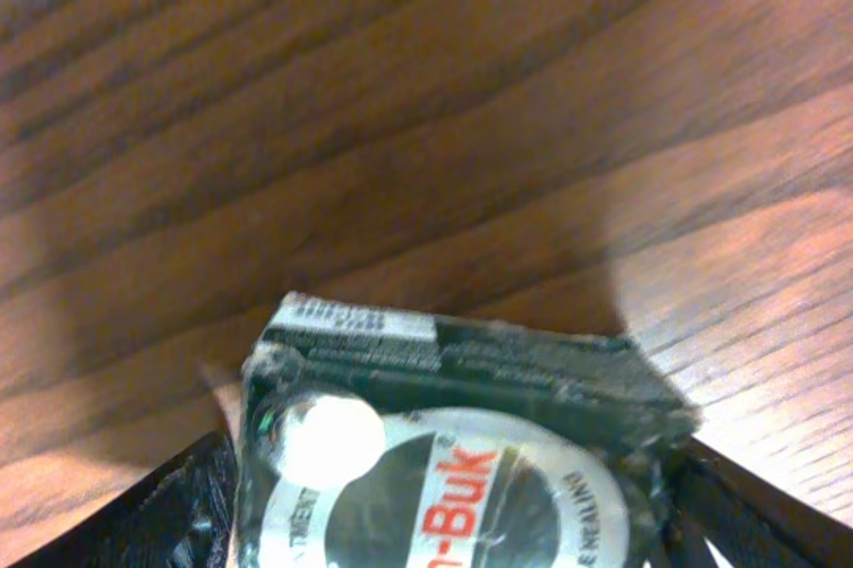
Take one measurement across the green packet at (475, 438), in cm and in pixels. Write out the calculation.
Physical size ~ 6.0 cm
Edges: (243, 429), (678, 447)
Size in pixels = sqrt((678 - 243)**2 + (447 - 429)**2) = 435 px
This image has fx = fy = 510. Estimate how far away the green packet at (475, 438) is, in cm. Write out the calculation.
Depth = focal length * physical size / size in pixels = 510 * 6.0 / 435 = 7.0 cm
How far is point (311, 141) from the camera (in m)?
0.080
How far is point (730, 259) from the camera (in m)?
0.089
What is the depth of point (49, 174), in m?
0.080
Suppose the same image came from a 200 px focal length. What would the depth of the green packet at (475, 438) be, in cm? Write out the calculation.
Depth = focal length * physical size / size in pixels = 200 * 6.0 / 435 = 2.8 cm
